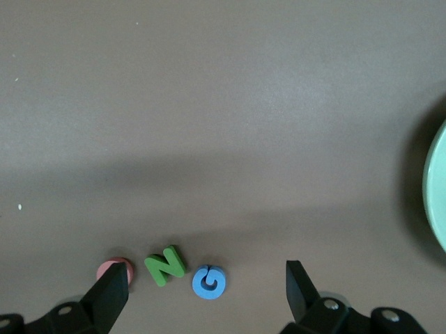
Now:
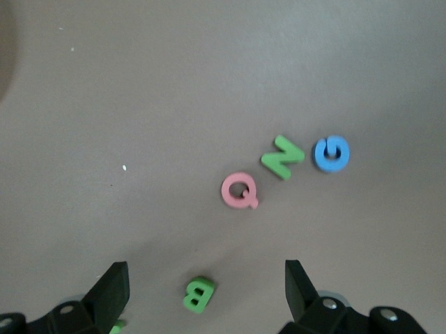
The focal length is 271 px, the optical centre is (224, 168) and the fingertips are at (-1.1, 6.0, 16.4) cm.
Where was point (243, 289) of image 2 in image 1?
out of view
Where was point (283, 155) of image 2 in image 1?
[164, 266]
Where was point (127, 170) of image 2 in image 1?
[22, 210]
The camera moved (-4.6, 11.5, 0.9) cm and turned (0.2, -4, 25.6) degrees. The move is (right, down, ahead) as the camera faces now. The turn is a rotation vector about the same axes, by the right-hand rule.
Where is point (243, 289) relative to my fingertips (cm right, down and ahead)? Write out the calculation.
Match in image 1: out of view, so can't triangulate
Depth by eye ~ 26.7 cm
Right of the camera ~ 1.9 cm
Down from the camera ~ 12.1 cm
Offset = (right, down, depth) - fingertips = (1.9, 12.1, 26.7) - (-1.1, 6.0, 16.4) = (3.0, 6.1, 10.3) cm
If I closed now, would that point be between the fingertips? no
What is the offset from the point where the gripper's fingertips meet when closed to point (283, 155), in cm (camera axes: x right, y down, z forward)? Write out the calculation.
Match in image 1: (164, 266)
Lens distortion: small
With the camera's turn undone = (164, 266) rotated by (-0.2, 4, -25.6) degrees = (231, 278)
Parallax in y = 278 - 155 = 123 px
Pixels from centre = 278 - 168 = 110 px
Depth = (focal length * move down - pixels from centre * move ahead) / parallax = (271 * 11.5 - 110 * 0.9) / 123 = (3116.5 - 99) / 123 = 3017.5 / 123 = 24.5 cm
Right of the camera = (x - centre x) * depth / focal length = (283 - 224) * 24.5 / 271 = 5.3 cm
Down from the camera = (y - centre y) * depth / focal length = (155 - 168) * 24.5 / 271 = -1.2 cm
Offset = (right, down, depth) - fingertips = (5.3, -1.2, 24.5) - (-1.1, 6.0, 16.4) = (6.4, -7.2, 8.1) cm
If I closed now, would that point be between the fingertips? no
